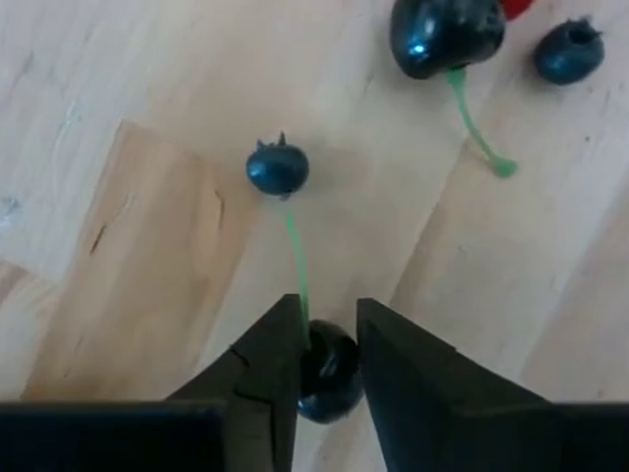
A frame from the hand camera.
[request] Work out how far the point at <224, 331> is from the point at <226, 112>. In millimetres, please.
[reply] 60mm.
[request] For this image, determine the depth of the point at <51, 296>. In millimetres, please.
[reply] 113mm.
[request] Where along the depth axis is the point at <43, 206>, counting from the camera? In millimetres, please.
[reply] 109mm.
[request] Is the point at <72, 353> less than 49mm away from where the picture was taken?
[reply] No.
[request] Tell me the distance from the viewpoint to the point at <226, 112>. In millimetres, please.
[reply] 110mm.
[request] Guess how far the point at <271, 177> is from the lens. In millimetres, please.
[reply] 103mm.
[request] How distant is the point at <138, 294> from the point at <43, 206>? In millimetres, please.
[reply] 34mm.
